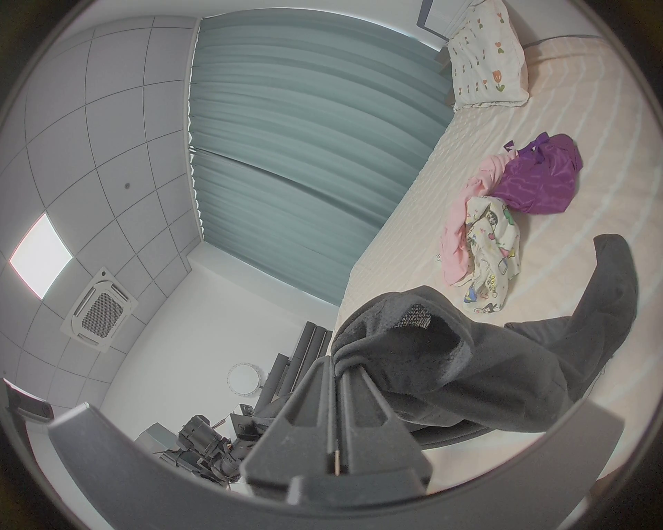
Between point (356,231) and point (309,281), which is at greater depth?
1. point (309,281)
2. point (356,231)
1
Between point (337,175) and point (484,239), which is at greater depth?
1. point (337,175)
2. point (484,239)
1
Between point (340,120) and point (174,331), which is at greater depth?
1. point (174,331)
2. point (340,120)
1
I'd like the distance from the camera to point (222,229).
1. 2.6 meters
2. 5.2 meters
1
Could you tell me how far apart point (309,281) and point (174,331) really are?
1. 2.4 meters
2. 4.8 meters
1
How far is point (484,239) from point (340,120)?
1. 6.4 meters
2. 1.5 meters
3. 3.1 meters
2
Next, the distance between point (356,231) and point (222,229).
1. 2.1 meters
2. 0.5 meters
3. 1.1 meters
1
